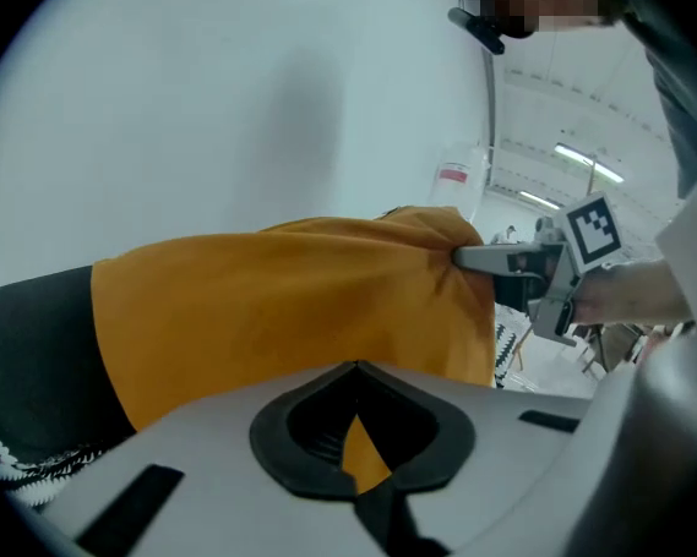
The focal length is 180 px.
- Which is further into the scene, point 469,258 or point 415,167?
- point 415,167
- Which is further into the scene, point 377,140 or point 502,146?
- point 502,146
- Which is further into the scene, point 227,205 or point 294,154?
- point 294,154
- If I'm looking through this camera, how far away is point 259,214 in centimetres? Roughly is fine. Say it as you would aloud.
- thirty-six centimetres
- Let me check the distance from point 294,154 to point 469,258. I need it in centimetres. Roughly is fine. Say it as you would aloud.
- thirty-nine centimetres
